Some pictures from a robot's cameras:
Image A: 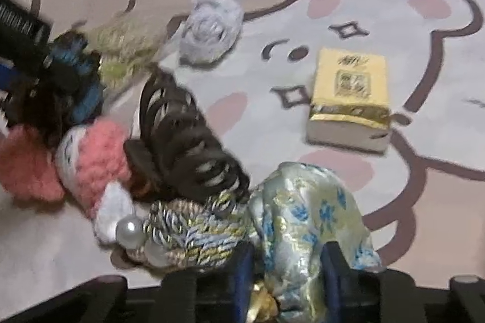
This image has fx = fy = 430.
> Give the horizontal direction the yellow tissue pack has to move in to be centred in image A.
Left.
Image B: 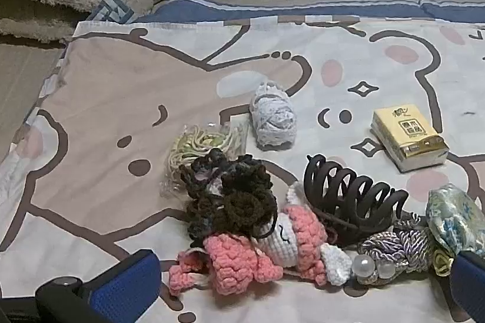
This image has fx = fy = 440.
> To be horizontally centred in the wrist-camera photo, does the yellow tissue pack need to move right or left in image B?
Left.
